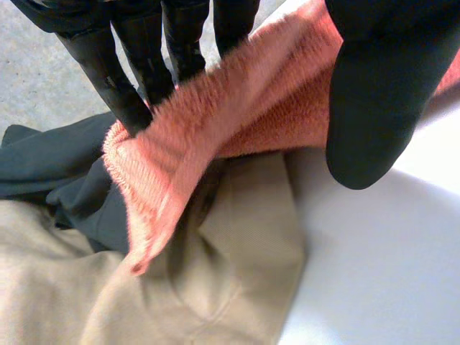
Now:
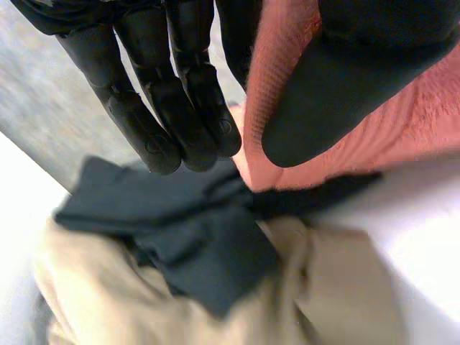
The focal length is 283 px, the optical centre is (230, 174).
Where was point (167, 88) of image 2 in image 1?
moved
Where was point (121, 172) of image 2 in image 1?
[41, 135]
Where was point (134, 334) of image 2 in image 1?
[28, 288]
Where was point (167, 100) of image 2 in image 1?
moved
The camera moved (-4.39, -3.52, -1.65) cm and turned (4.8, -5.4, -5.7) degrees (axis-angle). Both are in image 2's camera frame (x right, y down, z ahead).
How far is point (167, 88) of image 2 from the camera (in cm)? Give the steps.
Same point in image 1: it moved, so can't triangulate
Estimated depth ≈ 11.9 cm
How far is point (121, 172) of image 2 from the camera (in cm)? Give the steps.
Same point in image 1: (41, 135)
Lens distortion: small
Without the rotation = (41, 135) rotated by (-4.8, 5.4, 5.7) degrees = (82, 144)
Shift in x = 82 − 121 = -39 px
Pixels from centre = 82 − 230 = -148 px
Depth = (focal length × move right − pixels from centre × move ahead) / shift = (283 × (-4.39) − (-148) × (-1.65)) / (-39) = (-1242.37 − 244.2) / (-39) = -1486.57 / (-39) = 38.1 cm
